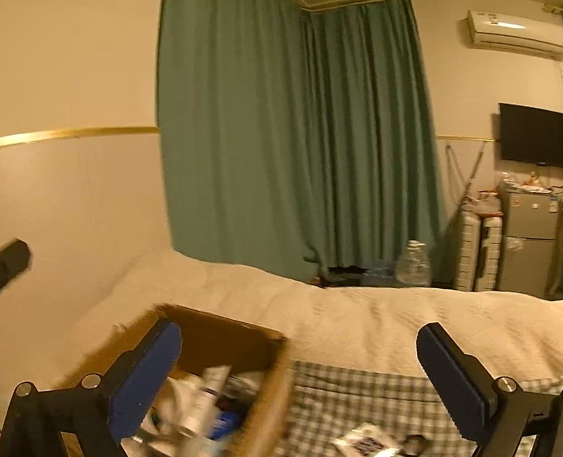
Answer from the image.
1. Find the depth of point [441, 25]. Reply in plain English.
Roughly 1.52 m.
2. distance point [447, 86] and point [210, 203]
Reply in plain English.
That's roughly 1.85 m.
3. From this vantage point, how far off is point [278, 64]? Reply in plain English.
The depth is 1.64 m.
4. How far would I have to move to get from point [278, 64] to point [251, 76] in a straight line? Reply in plain English.
The distance is about 0.37 m.
5. Given point [447, 86] and point [251, 76], return the one closer to the camera. Reply in plain English.
Pretty sure it's point [251, 76].
6. what depth is point [210, 203] at
Reply in plain English.
That's 1.22 m.
